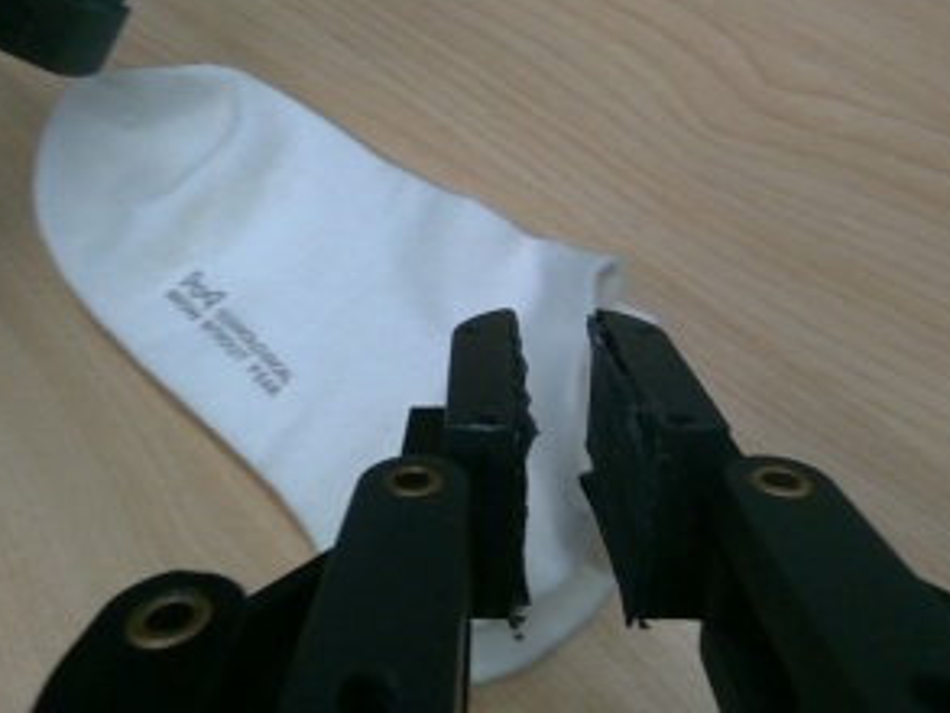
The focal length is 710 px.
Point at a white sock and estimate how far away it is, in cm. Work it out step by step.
Position in the image: (280, 267)
Edges: (242, 455), (461, 198)
Apparent size = sqrt((461 - 242)**2 + (455 - 198)**2) = 338 px
Real size ~ 8.5 cm
Depth = focal length * real size / apparent size = 710 * 8.5 / 338 = 17.9 cm
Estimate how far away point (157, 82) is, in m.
0.212
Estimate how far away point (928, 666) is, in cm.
4.7
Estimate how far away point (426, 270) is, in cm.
17.9
